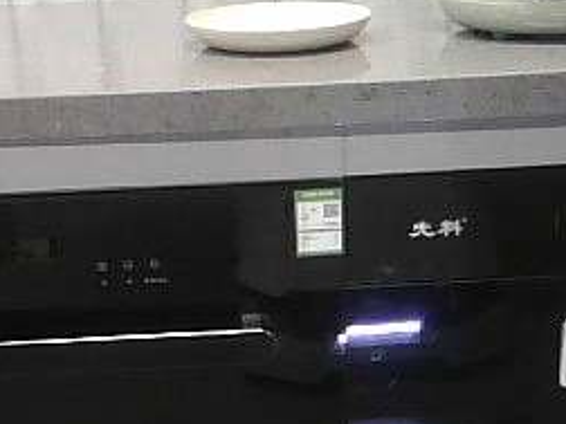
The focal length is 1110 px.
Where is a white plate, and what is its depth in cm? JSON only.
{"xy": [268, 34], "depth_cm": 107.3}
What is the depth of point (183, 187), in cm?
102.3
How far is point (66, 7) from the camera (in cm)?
147.4
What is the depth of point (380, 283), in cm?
106.4
